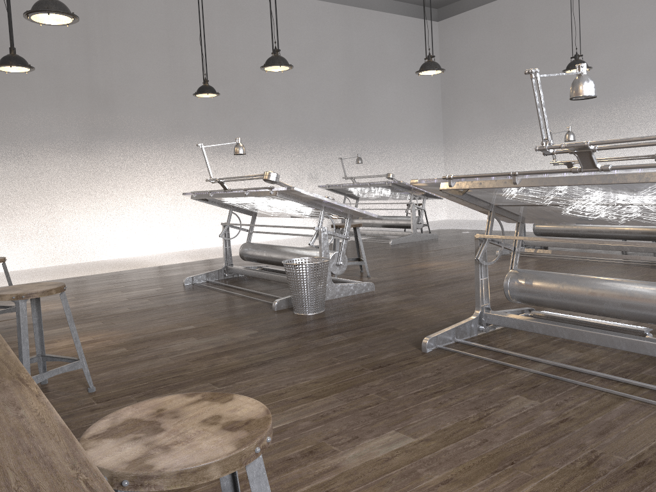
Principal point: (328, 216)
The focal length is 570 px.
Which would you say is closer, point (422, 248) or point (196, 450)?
point (196, 450)

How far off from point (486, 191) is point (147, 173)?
6815mm

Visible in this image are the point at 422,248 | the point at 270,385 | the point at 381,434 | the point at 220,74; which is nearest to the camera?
the point at 381,434

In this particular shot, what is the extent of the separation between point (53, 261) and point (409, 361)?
6.63 metres

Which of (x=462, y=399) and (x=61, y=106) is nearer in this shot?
(x=462, y=399)

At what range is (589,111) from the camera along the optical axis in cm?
989

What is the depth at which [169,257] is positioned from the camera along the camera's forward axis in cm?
814

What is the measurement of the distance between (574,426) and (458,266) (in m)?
3.86

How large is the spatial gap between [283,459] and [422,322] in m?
1.88

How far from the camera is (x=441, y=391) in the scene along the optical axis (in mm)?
2430

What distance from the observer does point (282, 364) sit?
291cm

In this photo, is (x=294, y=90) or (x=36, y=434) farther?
(x=294, y=90)

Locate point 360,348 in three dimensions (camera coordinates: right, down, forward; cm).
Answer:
(18, 73, 312)

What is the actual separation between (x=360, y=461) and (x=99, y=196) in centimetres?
738

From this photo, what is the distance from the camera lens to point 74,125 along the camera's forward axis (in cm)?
807

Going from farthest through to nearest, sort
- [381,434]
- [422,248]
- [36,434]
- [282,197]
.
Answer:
[422,248] > [282,197] > [381,434] > [36,434]

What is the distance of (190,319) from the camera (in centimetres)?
406

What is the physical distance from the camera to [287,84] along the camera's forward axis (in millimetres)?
10182

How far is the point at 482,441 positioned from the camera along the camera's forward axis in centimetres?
195

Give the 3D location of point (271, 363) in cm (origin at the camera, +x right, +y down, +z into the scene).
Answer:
(-29, 76, 295)

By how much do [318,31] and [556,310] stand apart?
320 inches

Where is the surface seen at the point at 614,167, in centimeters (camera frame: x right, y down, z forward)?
(111, -19, 221)

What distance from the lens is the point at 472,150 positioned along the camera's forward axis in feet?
39.3
